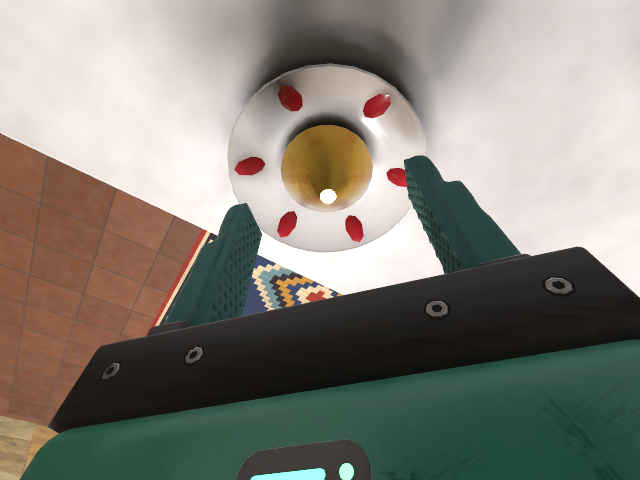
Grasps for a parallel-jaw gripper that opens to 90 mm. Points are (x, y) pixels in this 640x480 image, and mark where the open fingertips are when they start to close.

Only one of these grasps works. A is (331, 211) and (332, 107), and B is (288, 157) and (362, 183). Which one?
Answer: A

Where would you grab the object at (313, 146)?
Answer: [[267, 148], [380, 190]]

